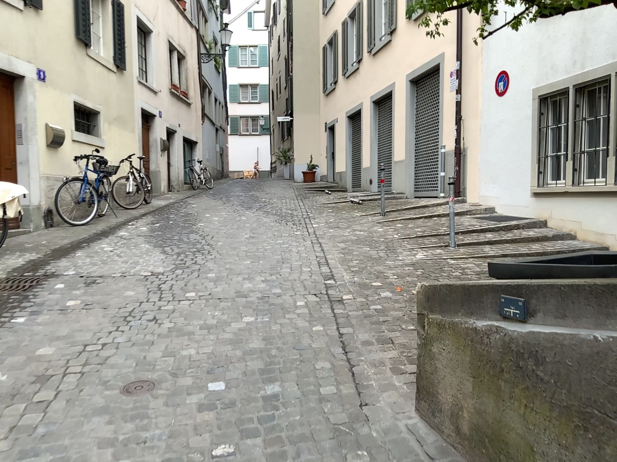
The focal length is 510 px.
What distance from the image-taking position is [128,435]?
2287mm

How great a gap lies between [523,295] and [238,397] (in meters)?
1.48

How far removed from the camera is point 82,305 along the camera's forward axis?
4.05 m

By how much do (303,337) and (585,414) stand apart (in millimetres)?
1999

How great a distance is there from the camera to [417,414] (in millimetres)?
2381

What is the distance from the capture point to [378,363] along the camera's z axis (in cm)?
294

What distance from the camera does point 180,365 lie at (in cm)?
297

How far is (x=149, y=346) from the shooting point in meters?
3.25

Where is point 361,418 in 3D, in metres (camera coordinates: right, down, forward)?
(0.27, 0.87, 2.37)

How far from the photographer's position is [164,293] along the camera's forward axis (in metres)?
4.36

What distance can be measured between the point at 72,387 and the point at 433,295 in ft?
6.39

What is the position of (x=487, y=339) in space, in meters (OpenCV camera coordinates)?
(0.70, 0.41, 1.95)

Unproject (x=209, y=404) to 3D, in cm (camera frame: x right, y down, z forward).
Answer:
(-46, 86, 254)

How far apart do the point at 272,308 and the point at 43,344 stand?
5.18 ft

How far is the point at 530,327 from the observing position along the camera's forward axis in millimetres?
1672

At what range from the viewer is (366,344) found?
3.21 metres

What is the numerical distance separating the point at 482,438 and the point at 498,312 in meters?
0.52
